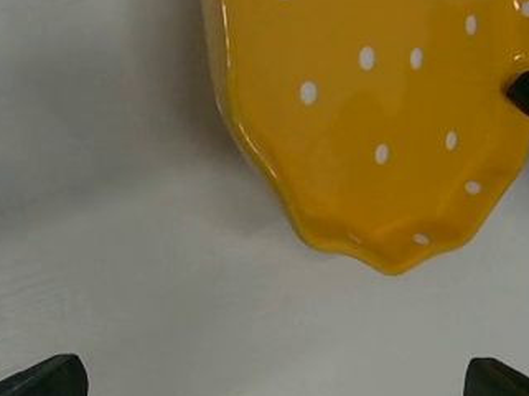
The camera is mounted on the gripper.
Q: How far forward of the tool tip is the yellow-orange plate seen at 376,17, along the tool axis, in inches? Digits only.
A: 6
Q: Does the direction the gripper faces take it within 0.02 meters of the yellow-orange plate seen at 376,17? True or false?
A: False.
